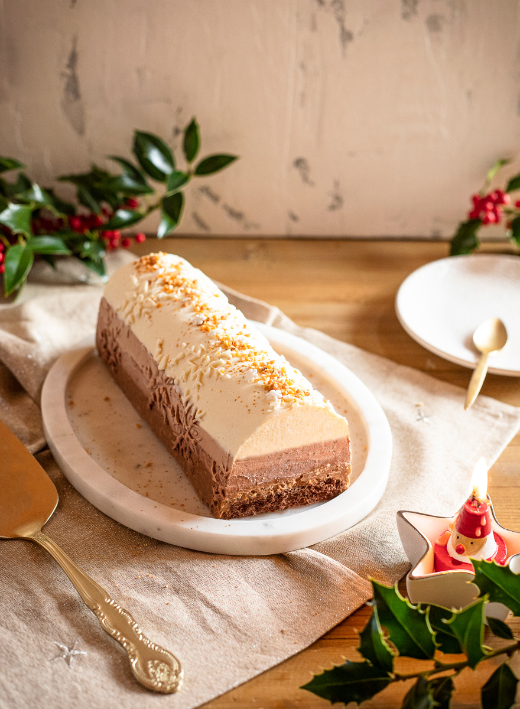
camera depth of the santa claus candle ... 60 cm
the layered mousse log cake z distance from camera ... 66 cm
distance the gold spoon at pixel (486, 346) to the oval marble platter at pixel (161, 482) ... 30 cm
depth at the gold spoon at pixel (486, 346) ... 82 cm
depth of the oval marble platter ... 70 cm
depth at point (198, 596) ... 62 cm
distance to point (493, 136) minus distance to point (172, 397) ... 29 cm
estimated depth of point (68, 138) ... 97 cm
